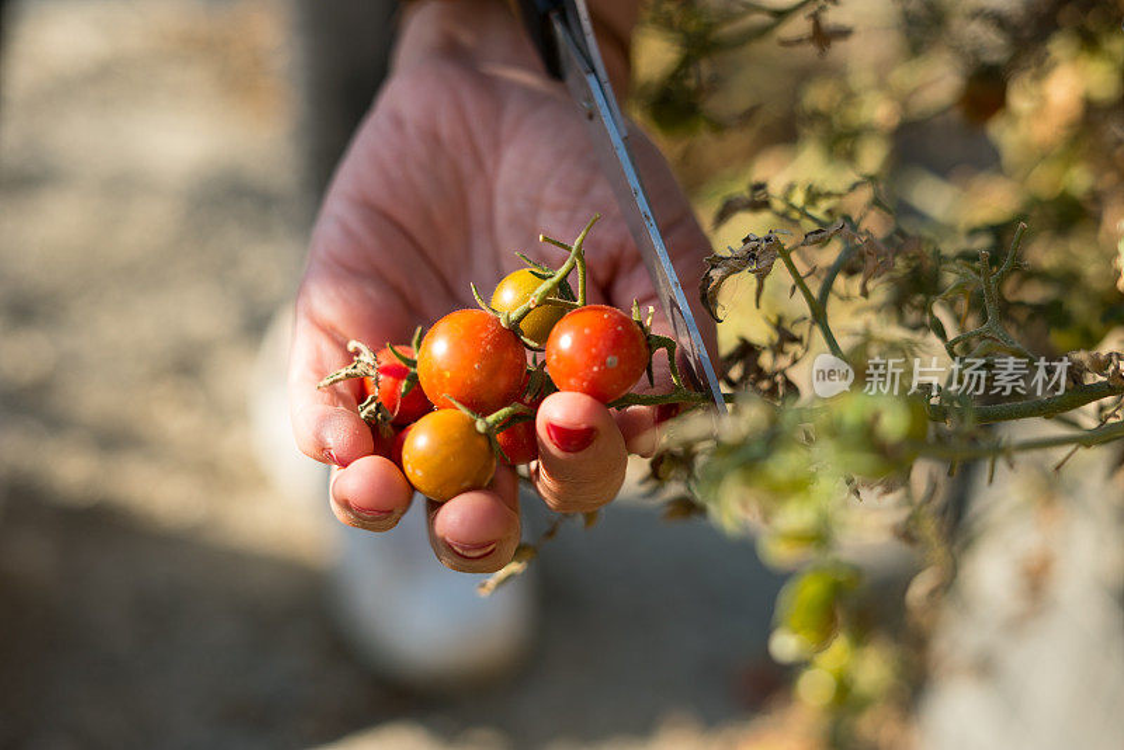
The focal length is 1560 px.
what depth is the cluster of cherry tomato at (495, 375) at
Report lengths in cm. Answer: 35.8
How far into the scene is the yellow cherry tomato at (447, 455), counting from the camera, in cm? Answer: 35.2
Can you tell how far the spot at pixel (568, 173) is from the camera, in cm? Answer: 46.9
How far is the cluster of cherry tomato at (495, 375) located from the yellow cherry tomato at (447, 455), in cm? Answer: 2.2
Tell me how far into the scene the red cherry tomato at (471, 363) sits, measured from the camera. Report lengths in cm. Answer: 35.6
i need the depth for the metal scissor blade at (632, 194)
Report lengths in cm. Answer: 37.5
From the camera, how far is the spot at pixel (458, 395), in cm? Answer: 36.0
